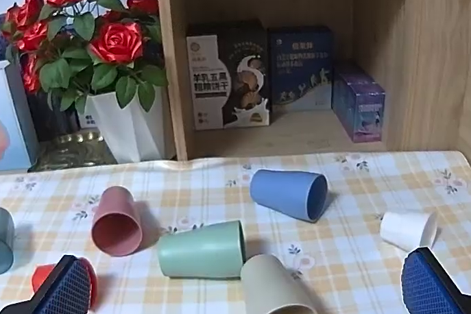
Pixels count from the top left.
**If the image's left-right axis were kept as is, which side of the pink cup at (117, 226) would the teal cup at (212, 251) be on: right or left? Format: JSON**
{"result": "right"}

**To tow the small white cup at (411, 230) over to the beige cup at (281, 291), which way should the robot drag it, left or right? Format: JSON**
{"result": "left"}

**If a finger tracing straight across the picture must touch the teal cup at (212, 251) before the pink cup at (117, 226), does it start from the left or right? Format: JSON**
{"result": "right"}

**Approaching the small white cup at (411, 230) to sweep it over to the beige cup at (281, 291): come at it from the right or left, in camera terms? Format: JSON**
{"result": "right"}

